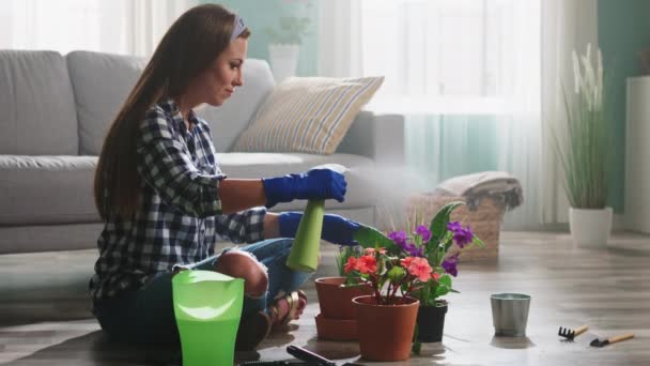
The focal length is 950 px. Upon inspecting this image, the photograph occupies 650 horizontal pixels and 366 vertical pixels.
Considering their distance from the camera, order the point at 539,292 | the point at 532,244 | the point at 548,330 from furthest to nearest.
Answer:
the point at 532,244 → the point at 539,292 → the point at 548,330

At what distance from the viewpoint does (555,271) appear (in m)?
3.41

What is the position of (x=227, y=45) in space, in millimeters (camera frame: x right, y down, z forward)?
(-206, -289, 2008)

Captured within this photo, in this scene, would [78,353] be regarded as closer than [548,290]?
Yes

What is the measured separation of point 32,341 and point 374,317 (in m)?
0.83

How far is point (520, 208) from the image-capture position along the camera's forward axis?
4.95 m

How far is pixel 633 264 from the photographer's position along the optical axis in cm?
358

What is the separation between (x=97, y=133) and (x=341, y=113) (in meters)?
0.93

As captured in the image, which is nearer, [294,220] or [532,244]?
[294,220]

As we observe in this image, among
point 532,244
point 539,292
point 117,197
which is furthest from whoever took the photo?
point 532,244

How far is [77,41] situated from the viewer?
185 inches

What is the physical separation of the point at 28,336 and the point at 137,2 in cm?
271

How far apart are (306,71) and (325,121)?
4.85ft

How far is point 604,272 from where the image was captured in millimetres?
3385

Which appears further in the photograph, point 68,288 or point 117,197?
point 68,288

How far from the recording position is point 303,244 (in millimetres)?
1899

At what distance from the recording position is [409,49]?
4.92 m

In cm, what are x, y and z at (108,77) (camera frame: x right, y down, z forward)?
(-84, -41, 368)

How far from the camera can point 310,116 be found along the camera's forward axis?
11.7 feet

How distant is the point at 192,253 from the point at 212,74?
0.40m

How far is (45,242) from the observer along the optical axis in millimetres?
2879

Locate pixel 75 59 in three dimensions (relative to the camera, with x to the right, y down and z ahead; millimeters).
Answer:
(-974, -482, 3717)

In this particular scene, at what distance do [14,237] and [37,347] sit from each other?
0.76m
